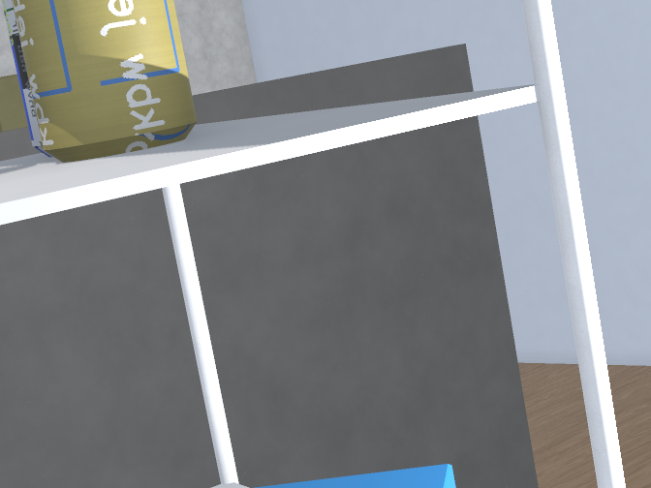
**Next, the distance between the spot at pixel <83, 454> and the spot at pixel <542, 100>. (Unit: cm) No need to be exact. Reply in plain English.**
Straight line: 73 cm.

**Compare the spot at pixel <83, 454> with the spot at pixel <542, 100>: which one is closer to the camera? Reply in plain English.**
The spot at pixel <542, 100> is the nearer one.

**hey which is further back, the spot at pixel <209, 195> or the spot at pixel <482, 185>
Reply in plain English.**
The farther one is the spot at pixel <482, 185>.

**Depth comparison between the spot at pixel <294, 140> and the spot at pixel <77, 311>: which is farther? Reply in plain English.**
That would be the spot at pixel <77, 311>.

